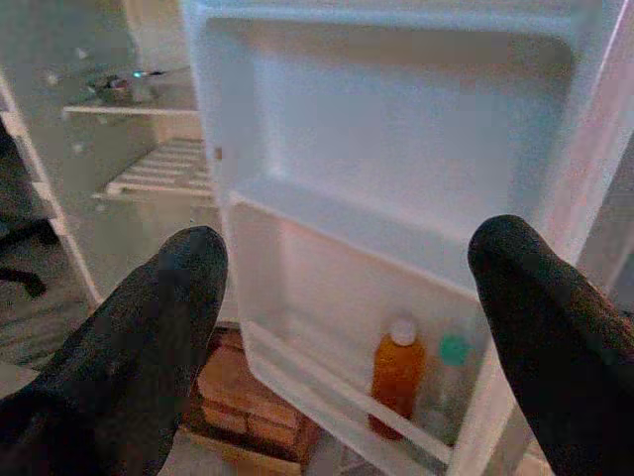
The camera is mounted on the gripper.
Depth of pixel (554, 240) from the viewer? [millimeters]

248mm

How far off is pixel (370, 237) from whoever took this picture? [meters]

0.393m

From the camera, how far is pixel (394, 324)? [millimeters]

490mm

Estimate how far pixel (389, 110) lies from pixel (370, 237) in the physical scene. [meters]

0.120m

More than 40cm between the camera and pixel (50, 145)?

Yes

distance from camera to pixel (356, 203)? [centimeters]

43.9cm

